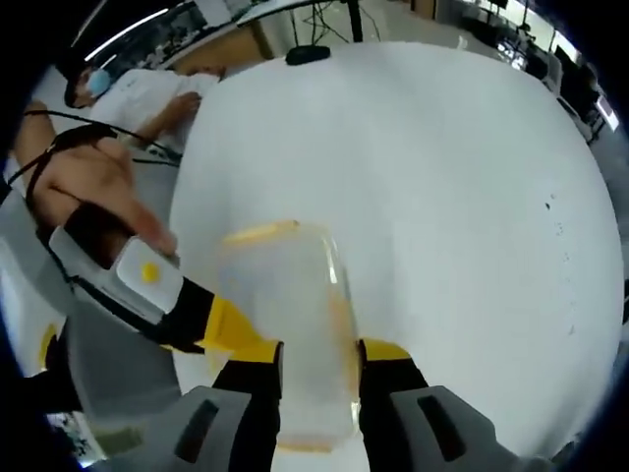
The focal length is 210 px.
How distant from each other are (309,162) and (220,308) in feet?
0.67

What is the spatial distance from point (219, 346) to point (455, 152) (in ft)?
1.00

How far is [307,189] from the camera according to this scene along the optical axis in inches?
9.06

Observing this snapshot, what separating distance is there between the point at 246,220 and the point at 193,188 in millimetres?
127

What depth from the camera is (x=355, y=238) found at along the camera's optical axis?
8.10 inches

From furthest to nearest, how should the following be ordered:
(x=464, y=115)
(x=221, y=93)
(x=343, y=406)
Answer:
(x=221, y=93) > (x=464, y=115) > (x=343, y=406)

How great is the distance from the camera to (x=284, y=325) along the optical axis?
7.72 inches

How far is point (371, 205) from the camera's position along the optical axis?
0.693 ft

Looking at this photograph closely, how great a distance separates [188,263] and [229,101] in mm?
325

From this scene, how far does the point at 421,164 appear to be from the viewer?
0.21 meters

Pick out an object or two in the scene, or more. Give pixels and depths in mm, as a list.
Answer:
- container (287, 324): 196 mm

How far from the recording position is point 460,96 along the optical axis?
23.2 centimetres

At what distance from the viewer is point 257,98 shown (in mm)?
305

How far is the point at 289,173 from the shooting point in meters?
0.24

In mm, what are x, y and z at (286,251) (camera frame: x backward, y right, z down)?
(-216, -32, 9)

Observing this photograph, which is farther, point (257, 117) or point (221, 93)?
point (221, 93)

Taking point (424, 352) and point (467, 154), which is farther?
point (467, 154)

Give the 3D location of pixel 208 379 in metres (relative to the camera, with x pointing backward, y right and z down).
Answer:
(-0.194, -0.136, 0.170)
